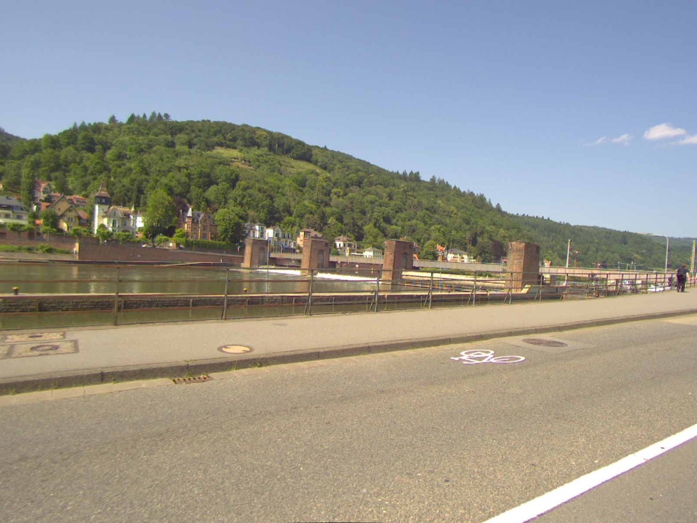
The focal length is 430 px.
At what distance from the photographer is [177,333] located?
7089 millimetres

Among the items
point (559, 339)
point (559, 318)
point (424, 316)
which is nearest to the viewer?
point (559, 339)

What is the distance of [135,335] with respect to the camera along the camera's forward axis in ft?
22.1

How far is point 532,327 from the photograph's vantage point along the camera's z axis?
10350 millimetres

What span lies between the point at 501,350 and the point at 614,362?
5.72 ft

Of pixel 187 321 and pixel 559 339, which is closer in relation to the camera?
pixel 187 321

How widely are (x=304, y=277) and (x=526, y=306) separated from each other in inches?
292

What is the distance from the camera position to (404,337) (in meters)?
8.05

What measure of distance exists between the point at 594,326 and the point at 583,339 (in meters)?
2.32

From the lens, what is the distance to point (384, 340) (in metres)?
7.59

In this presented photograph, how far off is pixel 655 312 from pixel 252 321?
13872 mm

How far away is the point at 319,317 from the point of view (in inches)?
362

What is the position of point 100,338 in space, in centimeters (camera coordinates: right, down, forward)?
(-374, 112, 639)

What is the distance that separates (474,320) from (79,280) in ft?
26.7

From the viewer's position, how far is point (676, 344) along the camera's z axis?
8715mm

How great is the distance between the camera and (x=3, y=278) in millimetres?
6612

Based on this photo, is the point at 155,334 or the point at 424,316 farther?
the point at 424,316

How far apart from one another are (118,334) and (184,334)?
0.98 metres

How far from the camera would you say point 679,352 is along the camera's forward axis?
25.8ft

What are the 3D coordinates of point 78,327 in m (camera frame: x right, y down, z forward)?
(-4.57, 1.06, 7.14)

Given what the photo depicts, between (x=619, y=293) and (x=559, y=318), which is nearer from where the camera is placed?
(x=559, y=318)

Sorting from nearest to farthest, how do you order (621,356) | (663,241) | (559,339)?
1. (621,356)
2. (559,339)
3. (663,241)

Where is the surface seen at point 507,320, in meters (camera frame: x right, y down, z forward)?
(3.86, 1.39, 10.50)
